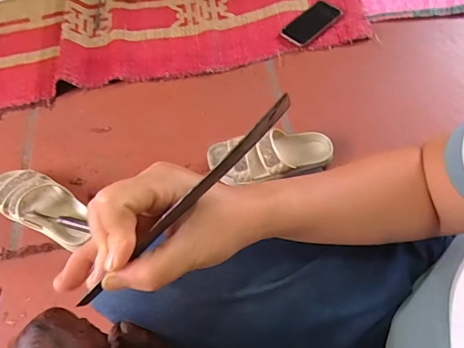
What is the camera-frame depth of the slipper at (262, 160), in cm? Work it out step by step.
Opposite edges: (208, 167), (333, 144)
Physical span parallel to the image plane ≈ 23.4 cm
Apparent span = √((333 - 208)² + (167 - 144)²) = 127 px
Focal length ≈ 410 px
Depth = focal length × physical span / apparent span = 410 × 23.4 / 127 = 75.5 cm
